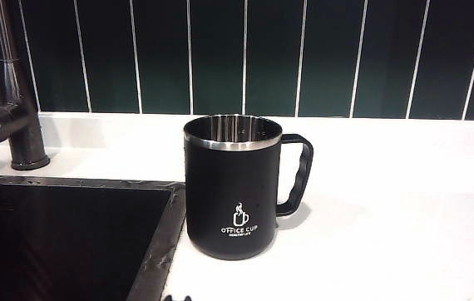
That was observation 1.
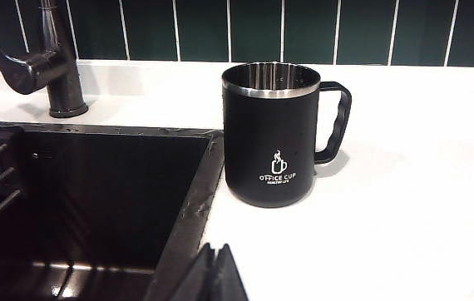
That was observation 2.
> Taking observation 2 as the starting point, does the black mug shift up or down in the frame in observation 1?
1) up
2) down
2
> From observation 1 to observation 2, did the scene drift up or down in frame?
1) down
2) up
2
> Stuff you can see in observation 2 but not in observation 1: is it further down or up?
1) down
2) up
1
